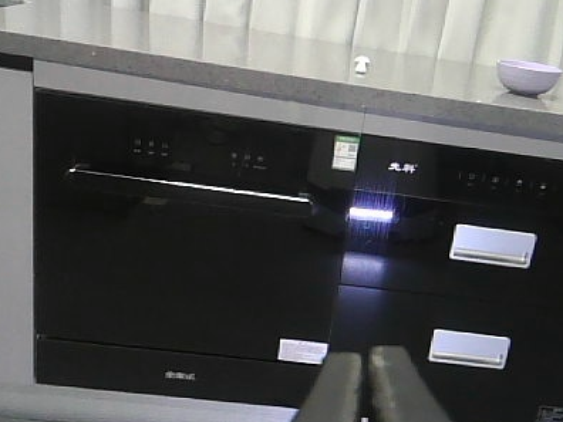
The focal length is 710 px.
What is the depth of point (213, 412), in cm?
151.7
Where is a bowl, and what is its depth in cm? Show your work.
Location: (529, 78)
Opposite edges: (497, 73), (555, 82)
Apparent size = sqrt((555 - 497)^2 + (82 - 73)^2) = 59 px
Physical size ≈ 11.3 cm
Distance from the camera = focal length * physical size / apparent size = 710 * 11.3 / 59 = 136.0 cm
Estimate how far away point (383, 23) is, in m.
1.848
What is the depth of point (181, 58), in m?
1.239
